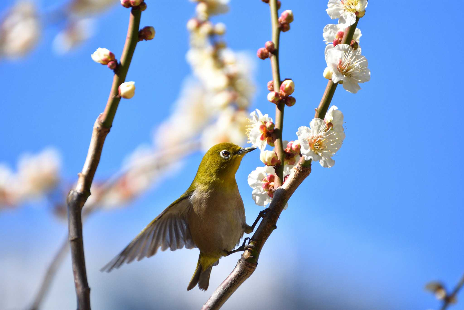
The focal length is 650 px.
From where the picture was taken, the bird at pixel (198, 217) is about 44.9 cm away.
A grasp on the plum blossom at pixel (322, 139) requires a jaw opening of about 2.9 cm.
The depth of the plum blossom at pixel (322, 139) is 32.7 cm.
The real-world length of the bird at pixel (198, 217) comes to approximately 13.2 cm.
